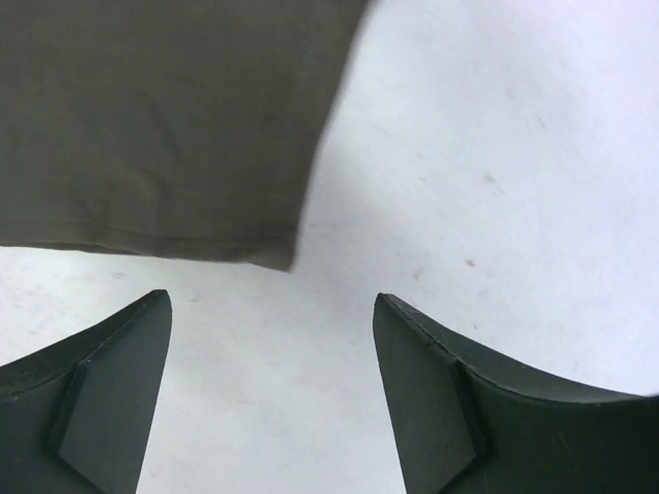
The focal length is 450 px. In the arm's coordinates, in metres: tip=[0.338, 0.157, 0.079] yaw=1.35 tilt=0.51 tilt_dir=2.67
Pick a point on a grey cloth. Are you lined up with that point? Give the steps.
Grey cloth: at (78, 124)
Spot straight below the gripper: (253, 234)
Error right in the image: about -0.072 m
Error up in the image: about 0.051 m
Image right, in the arm's axes = (cos(yaw), sin(yaw)) = (cos(1.35), sin(1.35)) = (0.219, 0.976)
Image up, in the arm's axes = (-sin(yaw), cos(yaw)) = (-0.976, 0.219)
Move = error right * image right + error up * image up = -0.072 * (0.219, 0.976) + 0.051 * (-0.976, 0.219) = (-0.066, -0.059) m
New position = tip + move = (0.338, 0.157) + (-0.066, -0.059) = (0.272, 0.098) m
Distance to move = sqrt((-0.066)^2 + (-0.059)^2) = 0.089 m
Lined up (within 0.02 m)? 0.089 >= 0.02, so no
